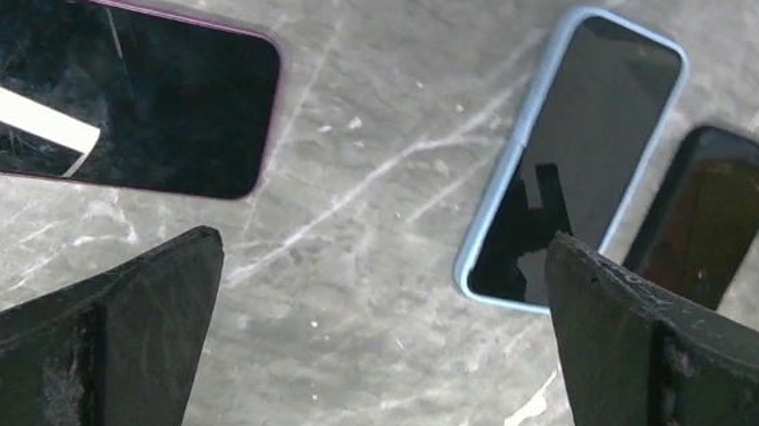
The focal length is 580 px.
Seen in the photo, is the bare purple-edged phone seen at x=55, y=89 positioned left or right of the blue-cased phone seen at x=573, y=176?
left
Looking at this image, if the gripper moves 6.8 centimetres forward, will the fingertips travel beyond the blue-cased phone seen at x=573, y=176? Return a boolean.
false
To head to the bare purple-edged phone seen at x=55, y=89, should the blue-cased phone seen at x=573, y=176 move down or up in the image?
up
